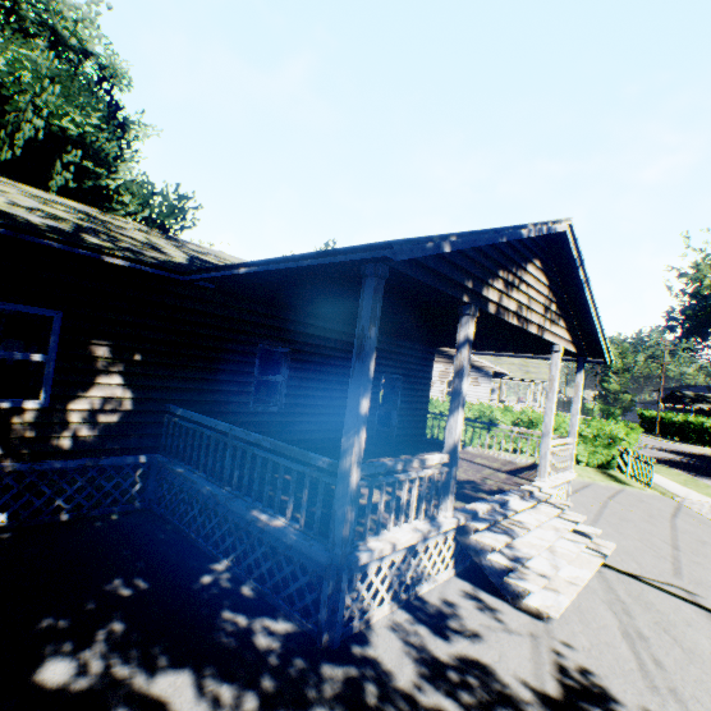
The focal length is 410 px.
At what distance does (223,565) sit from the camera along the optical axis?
6.15m

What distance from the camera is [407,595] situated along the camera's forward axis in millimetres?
5947

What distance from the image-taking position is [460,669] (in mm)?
4702

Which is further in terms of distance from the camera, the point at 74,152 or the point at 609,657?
the point at 74,152

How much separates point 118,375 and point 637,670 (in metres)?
8.81

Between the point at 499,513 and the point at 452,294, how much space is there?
4.17 m

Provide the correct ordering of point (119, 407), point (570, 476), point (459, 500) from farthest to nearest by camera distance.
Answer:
point (570, 476) > point (459, 500) > point (119, 407)

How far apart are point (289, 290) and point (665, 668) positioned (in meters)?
7.49

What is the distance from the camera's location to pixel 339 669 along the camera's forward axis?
4.39 meters

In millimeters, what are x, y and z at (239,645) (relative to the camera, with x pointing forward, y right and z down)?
(4511, -1301, 3239)

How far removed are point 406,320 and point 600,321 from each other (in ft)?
17.7

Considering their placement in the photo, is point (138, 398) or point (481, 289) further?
point (138, 398)

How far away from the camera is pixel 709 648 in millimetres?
5937

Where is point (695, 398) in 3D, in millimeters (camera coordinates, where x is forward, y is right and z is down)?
(64060, 50885, 6427)

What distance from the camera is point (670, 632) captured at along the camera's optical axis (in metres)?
6.22

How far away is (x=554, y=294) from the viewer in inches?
387

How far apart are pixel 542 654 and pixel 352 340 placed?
841cm

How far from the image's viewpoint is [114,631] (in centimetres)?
441

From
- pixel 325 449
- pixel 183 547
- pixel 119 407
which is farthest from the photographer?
pixel 325 449

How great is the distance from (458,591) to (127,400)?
21.6 feet

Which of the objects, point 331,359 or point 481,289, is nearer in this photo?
point 481,289

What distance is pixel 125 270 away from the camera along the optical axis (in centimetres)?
727

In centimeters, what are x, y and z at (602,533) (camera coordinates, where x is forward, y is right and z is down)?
(1044, 611, 442)
